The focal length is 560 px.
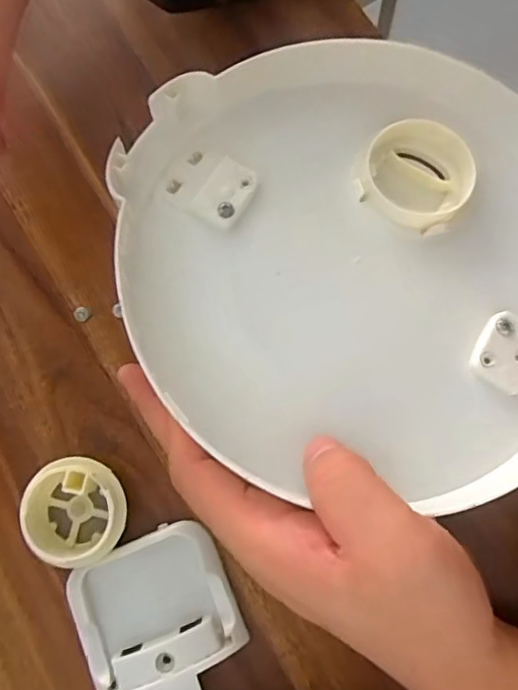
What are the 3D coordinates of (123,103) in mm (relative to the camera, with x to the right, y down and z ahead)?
(-75, -133, 304)

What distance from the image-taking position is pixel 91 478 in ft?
0.808

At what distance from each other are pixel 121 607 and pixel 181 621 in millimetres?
28

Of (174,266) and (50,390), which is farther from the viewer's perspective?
(50,390)

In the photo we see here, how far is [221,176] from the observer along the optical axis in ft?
0.826

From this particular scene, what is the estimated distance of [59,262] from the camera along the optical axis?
28.7 cm

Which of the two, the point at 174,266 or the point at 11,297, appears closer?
the point at 174,266

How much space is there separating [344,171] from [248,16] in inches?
4.77

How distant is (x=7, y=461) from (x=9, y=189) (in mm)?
143

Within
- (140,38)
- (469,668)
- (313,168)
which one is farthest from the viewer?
(140,38)

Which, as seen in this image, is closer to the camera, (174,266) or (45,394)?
(174,266)

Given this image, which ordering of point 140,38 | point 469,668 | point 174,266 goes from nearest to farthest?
1. point 469,668
2. point 174,266
3. point 140,38

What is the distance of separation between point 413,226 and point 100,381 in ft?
0.552

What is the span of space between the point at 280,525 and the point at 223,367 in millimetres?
68

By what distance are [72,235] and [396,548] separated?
8.61 inches

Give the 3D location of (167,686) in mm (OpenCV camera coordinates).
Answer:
(-39, 145, 237)

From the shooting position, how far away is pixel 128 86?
0.306 meters

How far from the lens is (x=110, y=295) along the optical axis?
0.285 meters

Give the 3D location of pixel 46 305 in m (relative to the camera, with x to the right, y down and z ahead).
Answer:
(-0.110, -0.021, 0.283)

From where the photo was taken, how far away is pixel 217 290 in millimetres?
239

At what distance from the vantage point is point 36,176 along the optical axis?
295 millimetres

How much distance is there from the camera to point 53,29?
0.307m

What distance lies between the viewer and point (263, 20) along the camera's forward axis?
0.314 m
